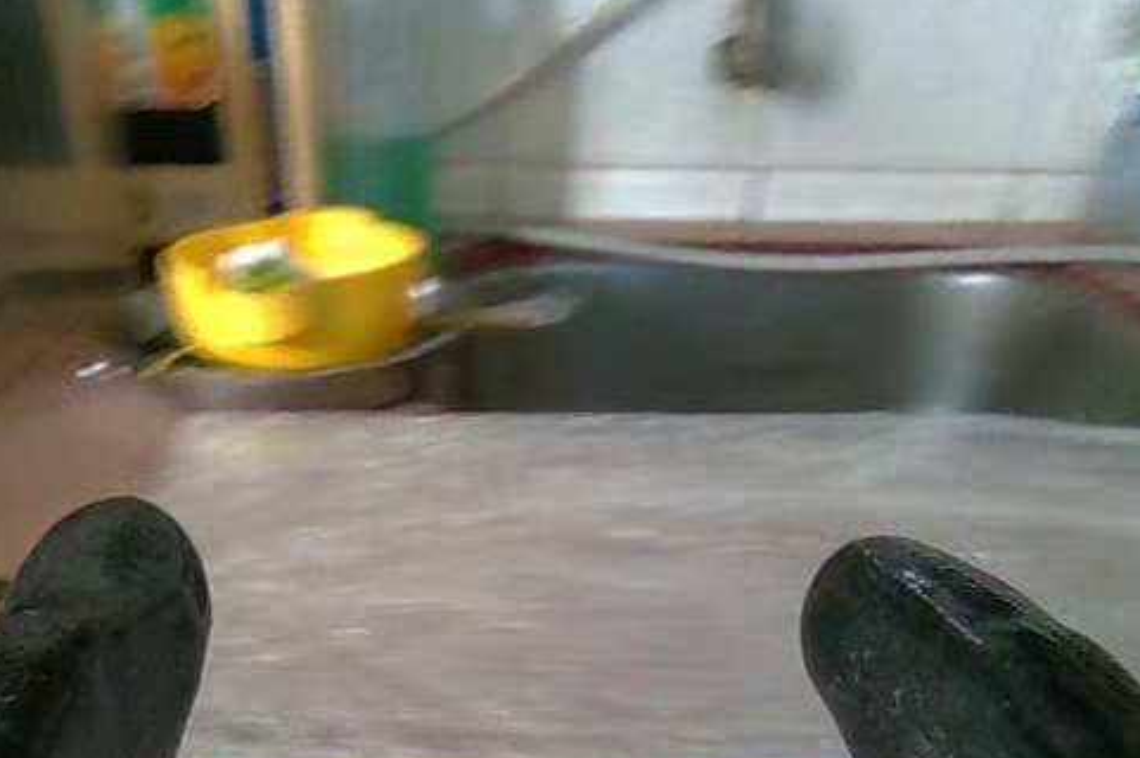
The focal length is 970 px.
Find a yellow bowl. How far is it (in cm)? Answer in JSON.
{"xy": [349, 313], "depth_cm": 40.3}
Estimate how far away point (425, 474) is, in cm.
32.8
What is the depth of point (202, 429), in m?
0.37
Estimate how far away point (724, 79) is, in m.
0.68
